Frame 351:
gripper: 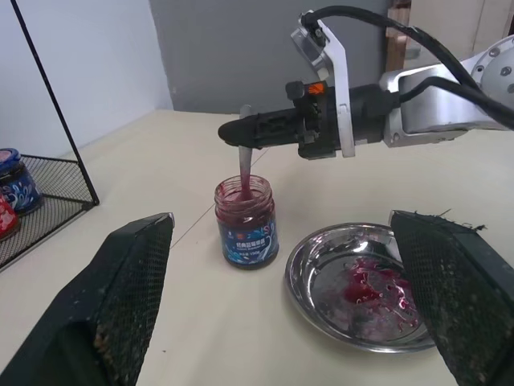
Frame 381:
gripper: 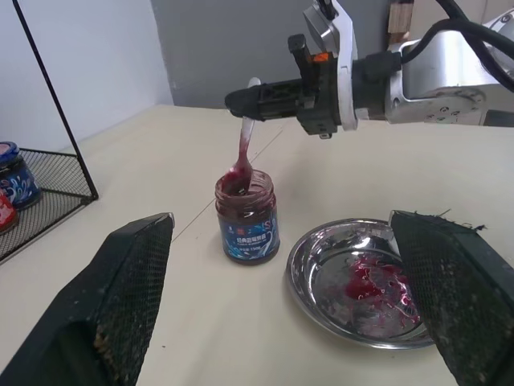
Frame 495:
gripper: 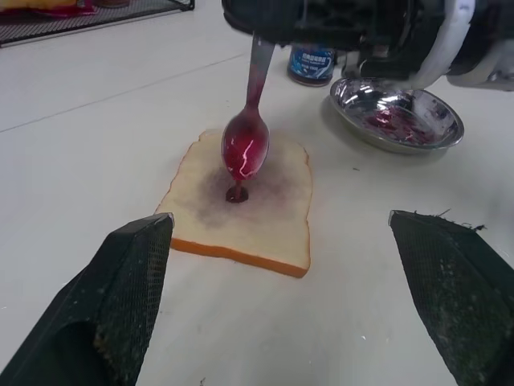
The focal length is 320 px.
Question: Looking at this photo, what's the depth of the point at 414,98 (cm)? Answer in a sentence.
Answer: The depth of the point at 414,98 is 36.4 cm.

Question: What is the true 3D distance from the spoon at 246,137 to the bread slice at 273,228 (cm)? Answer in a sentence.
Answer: The bread slice at 273,228 lies at a distance from the spoon at 246,137 of about 6.6 cm.

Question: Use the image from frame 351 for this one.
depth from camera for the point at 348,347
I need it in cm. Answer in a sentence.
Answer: The z-distance from the camera to the point at 348,347 is 23.4 cm.

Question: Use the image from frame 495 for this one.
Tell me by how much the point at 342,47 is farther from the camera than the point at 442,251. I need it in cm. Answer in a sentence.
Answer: With the point at 442,251 set to zero depth, the point at 342,47 sits at 7.6 cm.

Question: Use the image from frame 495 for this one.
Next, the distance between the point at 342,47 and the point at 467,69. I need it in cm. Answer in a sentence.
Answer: The Euclidean distance from the point at 342,47 to the point at 467,69 measures 7.8 cm.

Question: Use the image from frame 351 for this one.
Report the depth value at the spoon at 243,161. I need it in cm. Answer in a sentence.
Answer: Measured from the camera, the spoon at 243,161 is 28.6 cm away.

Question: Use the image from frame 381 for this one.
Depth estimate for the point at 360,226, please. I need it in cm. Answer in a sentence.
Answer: Seen from the camera, the point at 360,226 lies at a depth of 31.0 cm.

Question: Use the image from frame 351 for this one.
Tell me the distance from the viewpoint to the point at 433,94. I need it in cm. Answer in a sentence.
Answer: The estimated depth of the point at 433,94 from the camera is 22.0 cm.

